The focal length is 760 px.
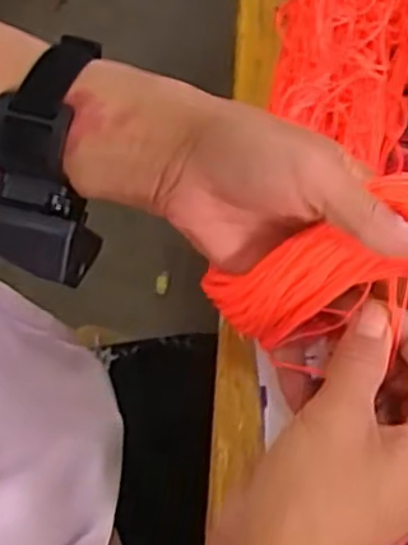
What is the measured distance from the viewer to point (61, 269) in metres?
0.368

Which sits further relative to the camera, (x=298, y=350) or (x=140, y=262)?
(x=140, y=262)

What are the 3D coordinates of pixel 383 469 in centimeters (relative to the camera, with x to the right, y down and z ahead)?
(6.5, 7.1, 28.0)

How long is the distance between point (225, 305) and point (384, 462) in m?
0.106

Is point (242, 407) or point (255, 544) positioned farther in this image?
point (242, 407)

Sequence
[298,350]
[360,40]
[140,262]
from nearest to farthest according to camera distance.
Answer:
[298,350] < [360,40] < [140,262]

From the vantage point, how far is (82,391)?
479mm

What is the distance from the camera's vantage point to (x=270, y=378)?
38.7 cm

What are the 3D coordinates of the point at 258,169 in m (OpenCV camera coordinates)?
(0.023, -0.044, 0.315)

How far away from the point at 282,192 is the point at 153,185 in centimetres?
6.4

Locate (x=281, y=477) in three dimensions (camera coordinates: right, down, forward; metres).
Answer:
(0.029, 0.074, 0.285)

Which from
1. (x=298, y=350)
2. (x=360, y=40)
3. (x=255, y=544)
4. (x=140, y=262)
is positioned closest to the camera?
(x=255, y=544)

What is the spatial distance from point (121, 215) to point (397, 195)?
85.9cm

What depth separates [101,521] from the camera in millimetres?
395

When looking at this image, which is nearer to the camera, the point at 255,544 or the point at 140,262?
the point at 255,544

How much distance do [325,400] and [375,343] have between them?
42 mm

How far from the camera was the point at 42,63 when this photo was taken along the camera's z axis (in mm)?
359

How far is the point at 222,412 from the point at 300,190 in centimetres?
13.5

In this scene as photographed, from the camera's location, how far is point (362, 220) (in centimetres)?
30.6

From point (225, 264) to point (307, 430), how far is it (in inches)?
3.89

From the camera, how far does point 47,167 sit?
13.96 inches

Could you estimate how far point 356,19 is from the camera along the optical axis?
42.8 cm

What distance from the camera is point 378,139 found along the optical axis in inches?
16.01
